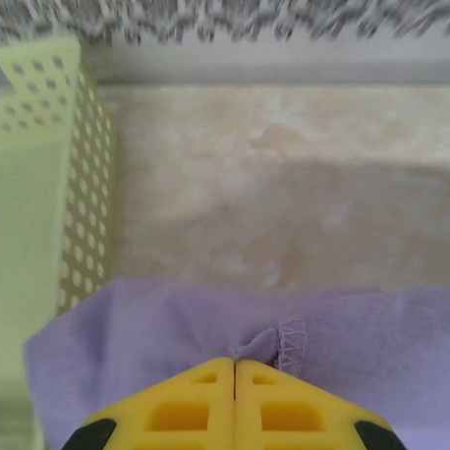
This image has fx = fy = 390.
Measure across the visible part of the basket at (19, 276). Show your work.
True span ≈ 24.0 cm
Edge pixels: (19, 42), (19, 411)
Apparent span = 411 − 42 = 369 px
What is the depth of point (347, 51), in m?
0.291
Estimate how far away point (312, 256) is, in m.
0.257
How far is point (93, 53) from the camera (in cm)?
32.3
